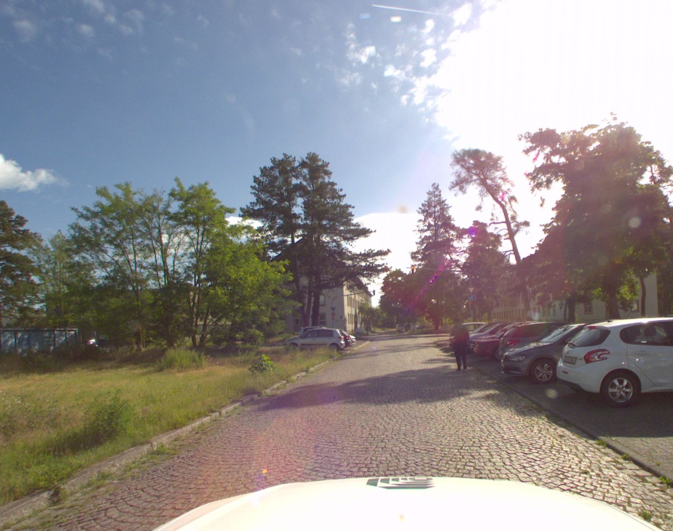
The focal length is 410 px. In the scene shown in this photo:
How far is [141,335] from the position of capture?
2603 cm

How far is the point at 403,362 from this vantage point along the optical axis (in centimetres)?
1574

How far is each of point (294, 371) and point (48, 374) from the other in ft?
32.6

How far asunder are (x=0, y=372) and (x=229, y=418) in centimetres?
1464

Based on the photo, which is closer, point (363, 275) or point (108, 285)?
point (108, 285)

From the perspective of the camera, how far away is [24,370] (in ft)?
58.5

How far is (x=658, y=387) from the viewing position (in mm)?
6016

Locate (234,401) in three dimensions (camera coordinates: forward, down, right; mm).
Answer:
(8636, 2851, -2097)

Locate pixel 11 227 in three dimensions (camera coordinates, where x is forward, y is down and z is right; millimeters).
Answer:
(59287, -4219, -40528)

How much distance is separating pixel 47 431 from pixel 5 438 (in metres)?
0.46

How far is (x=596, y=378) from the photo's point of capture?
6.23 m

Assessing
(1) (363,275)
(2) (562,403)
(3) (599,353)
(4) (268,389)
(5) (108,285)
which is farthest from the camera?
(1) (363,275)

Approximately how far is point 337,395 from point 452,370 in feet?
16.8

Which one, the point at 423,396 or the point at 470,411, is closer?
the point at 470,411

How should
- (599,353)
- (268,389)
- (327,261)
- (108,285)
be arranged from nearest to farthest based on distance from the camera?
(599,353) < (268,389) < (108,285) < (327,261)

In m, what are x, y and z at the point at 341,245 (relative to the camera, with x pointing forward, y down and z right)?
(50.27, -2.32, 0.96)

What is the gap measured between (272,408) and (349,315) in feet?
237

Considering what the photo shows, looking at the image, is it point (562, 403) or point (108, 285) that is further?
point (108, 285)

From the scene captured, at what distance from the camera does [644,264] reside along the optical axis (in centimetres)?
3062

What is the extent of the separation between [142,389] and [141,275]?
1942 centimetres

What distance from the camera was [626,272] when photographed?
31.2 meters

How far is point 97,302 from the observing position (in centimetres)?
2284

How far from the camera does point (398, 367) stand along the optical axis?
13.7 meters
